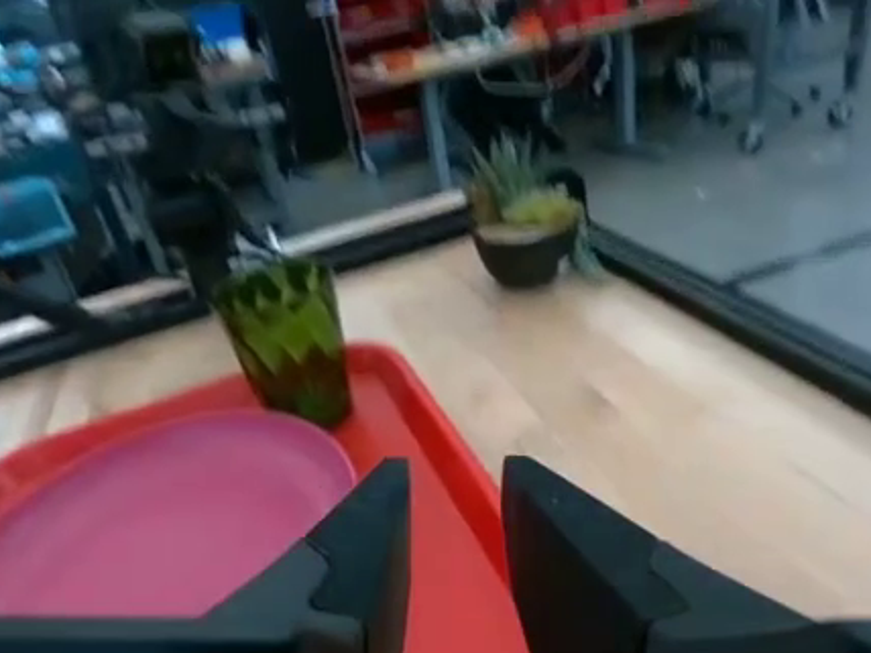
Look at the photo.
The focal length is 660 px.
the green cup at (275, 302) left/right from fingers:
left: 9.3 cm
the green cup at (275, 302) depth (from camera):
47.6 cm
